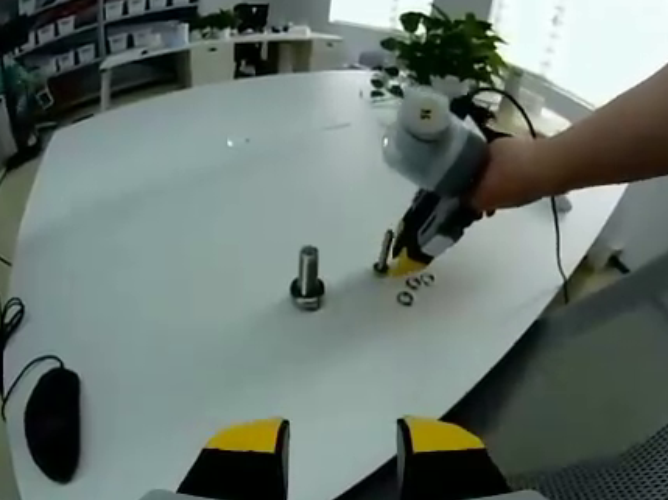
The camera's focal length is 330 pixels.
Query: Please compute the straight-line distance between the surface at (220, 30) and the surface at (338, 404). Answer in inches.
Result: 139.6 inches
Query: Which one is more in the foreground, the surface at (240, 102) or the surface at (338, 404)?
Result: the surface at (338, 404)
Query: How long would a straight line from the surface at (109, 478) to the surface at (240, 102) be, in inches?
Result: 35.5 inches
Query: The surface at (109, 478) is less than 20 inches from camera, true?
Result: yes
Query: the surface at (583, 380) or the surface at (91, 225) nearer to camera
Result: the surface at (583, 380)
